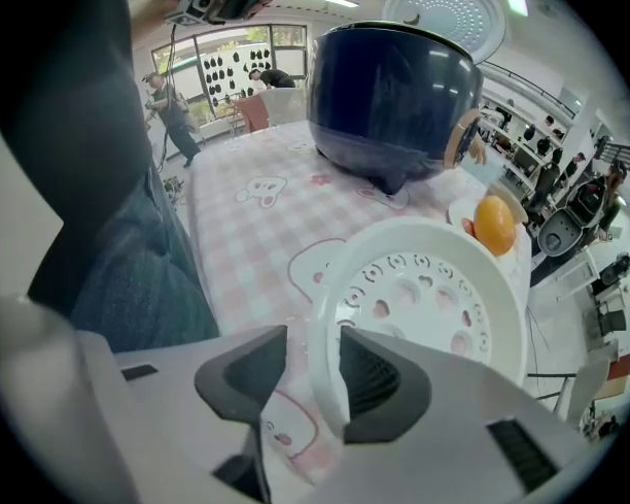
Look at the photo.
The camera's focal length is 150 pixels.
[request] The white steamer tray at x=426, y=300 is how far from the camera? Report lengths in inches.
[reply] Approx. 5.6 inches.
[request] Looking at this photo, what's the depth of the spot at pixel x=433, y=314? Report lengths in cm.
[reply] Approx. 13.6 centimetres.
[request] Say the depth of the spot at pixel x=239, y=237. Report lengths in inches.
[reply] Approx. 7.5 inches.
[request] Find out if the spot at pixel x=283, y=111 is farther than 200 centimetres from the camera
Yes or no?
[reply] No.
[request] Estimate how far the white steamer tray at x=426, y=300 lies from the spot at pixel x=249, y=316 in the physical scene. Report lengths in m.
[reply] Approx. 0.185 metres.
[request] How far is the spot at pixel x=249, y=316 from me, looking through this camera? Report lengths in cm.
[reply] Approx. 13.9 centimetres.
